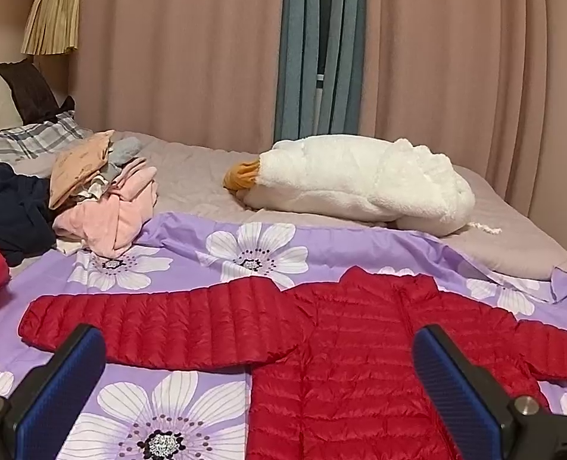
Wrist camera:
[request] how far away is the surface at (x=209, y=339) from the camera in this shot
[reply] 0.486 meters.
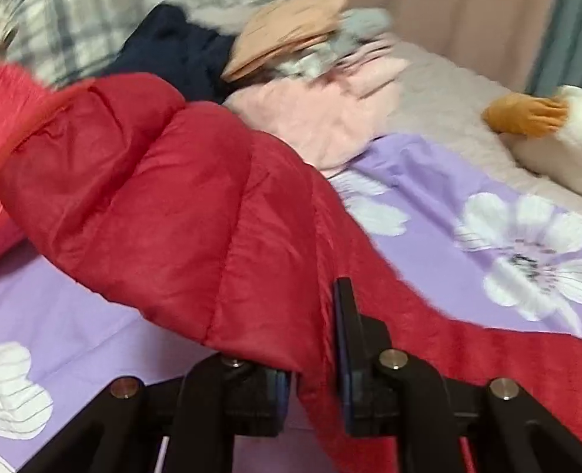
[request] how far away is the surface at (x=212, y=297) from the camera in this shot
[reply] 0.089 meters.
